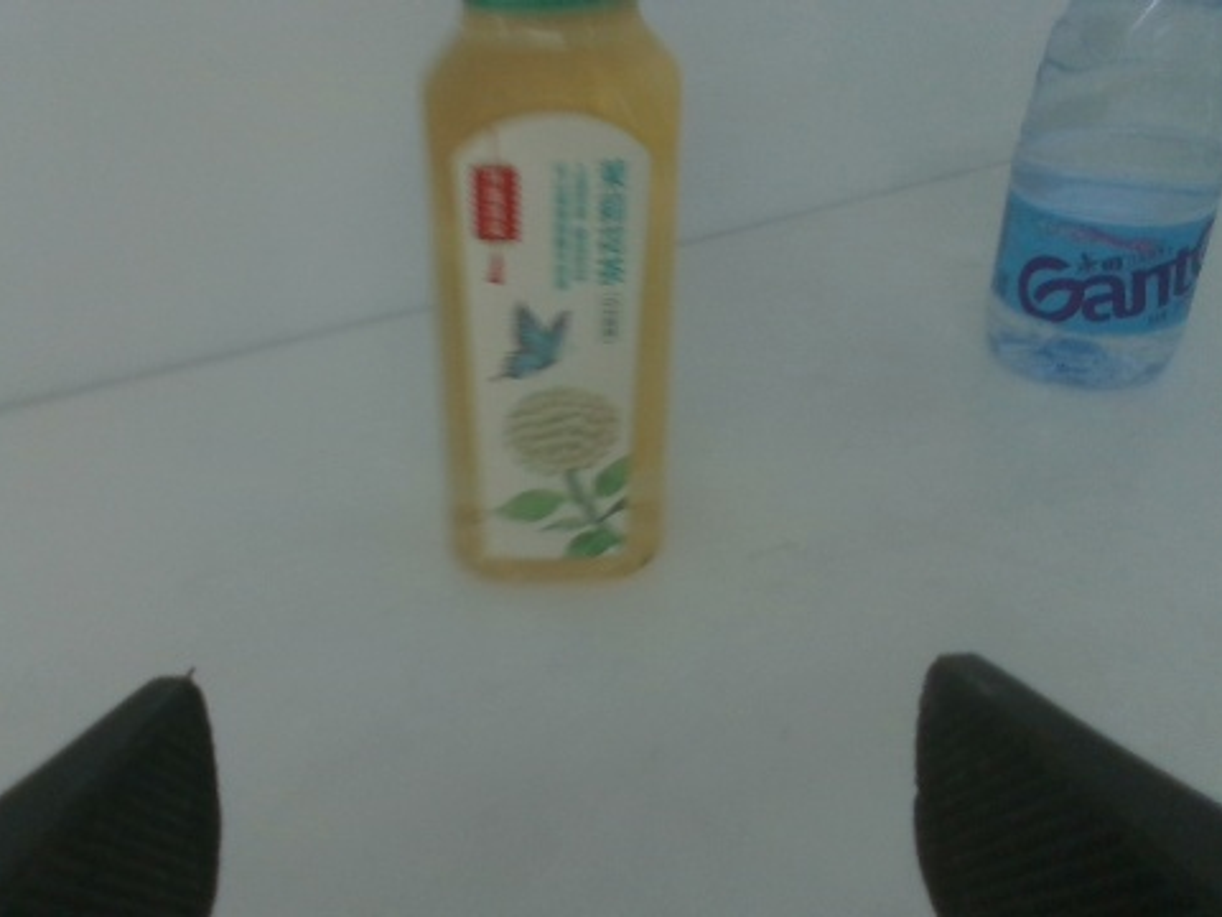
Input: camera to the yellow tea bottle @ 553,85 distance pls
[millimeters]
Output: 249 millimeters
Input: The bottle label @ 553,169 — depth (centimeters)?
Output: 25.3 centimeters
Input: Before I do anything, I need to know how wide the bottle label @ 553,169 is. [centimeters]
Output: 4.1 centimeters
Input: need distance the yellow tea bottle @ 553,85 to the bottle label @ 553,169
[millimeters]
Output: 17 millimeters
